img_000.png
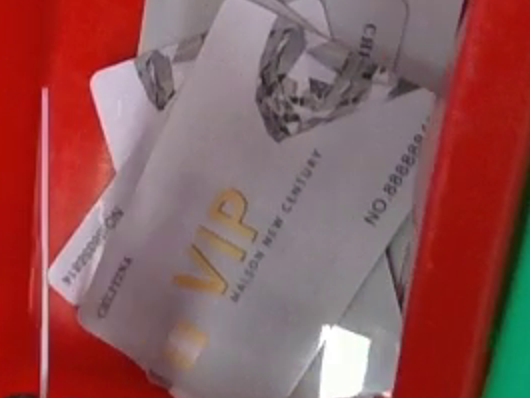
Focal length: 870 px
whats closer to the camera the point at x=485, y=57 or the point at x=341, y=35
The point at x=485, y=57.

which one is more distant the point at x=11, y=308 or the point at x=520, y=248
The point at x=11, y=308.

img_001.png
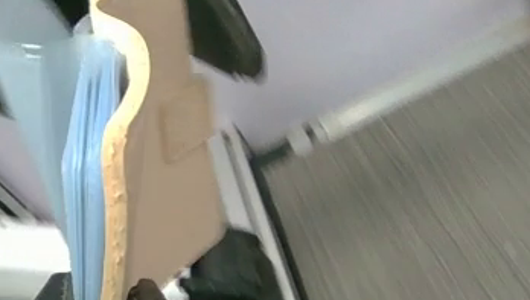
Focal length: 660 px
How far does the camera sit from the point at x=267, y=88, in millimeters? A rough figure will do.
816 mm.

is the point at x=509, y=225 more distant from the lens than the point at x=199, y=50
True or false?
True.

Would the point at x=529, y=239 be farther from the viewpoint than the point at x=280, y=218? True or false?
False.

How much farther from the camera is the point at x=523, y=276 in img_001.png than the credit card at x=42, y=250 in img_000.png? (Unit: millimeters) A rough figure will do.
353 mm.

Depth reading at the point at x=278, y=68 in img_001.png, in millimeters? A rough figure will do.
805 mm.

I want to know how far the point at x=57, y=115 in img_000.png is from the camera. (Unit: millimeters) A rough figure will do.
210 mm.

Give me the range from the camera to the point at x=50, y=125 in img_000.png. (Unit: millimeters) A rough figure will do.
211 mm.

